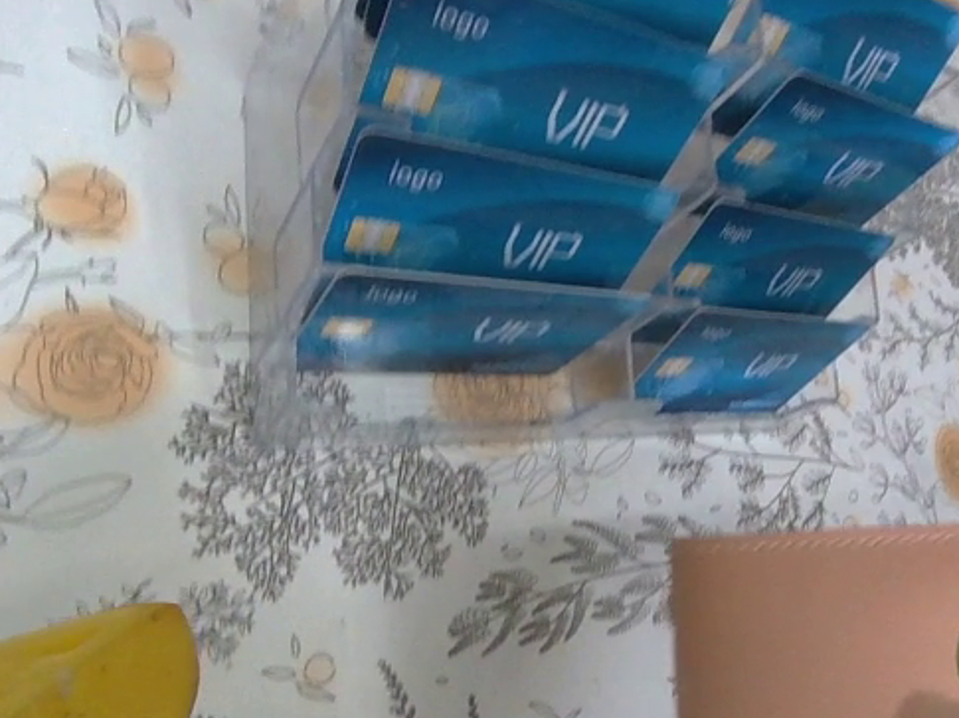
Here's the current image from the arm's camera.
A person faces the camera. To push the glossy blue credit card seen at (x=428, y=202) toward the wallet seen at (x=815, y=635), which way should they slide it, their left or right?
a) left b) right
a) left
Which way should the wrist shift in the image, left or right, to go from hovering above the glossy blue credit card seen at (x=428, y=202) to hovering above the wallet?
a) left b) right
b) right
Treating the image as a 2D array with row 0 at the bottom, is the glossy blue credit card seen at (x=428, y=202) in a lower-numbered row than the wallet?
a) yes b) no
b) no
